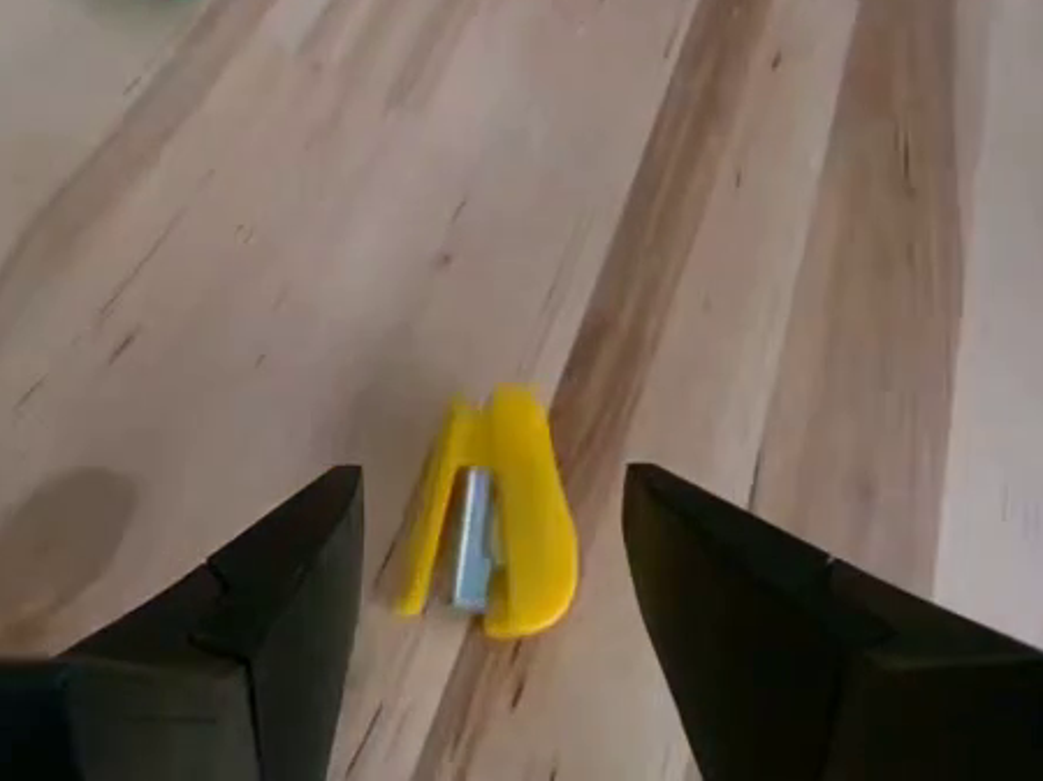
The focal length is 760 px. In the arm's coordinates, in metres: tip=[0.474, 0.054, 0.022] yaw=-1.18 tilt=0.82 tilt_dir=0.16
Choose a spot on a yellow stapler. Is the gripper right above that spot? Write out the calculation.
Yellow stapler: pixel (494, 517)
Where the gripper would land: (489, 508)
Offset right in the picture ≈ 0.002 m
Offset up in the picture ≈ -0.001 m
Picture right, in the arm's axes = (cos(yaw), sin(yaw)) = (cos(-1.18), sin(-1.18)) = (0.381, -0.925)
Picture up, in the arm's axes = (-sin(yaw), cos(yaw)) = (0.925, 0.381)
Move = offset right * picture right + offset up * picture up = 0.002 * (0.381, -0.925) + (-0.001) * (0.925, 0.381) = (0.000, -0.002) m
Goal = tip + move = (0.474, 0.054) + (0.000, -0.002) = (0.474, 0.052) m
Distance to move = sqrt(0.000^2 + (-0.002)^2) = 0.002 m
Lined up (within 0.02 m)? 0.002 < 0.02, so yes
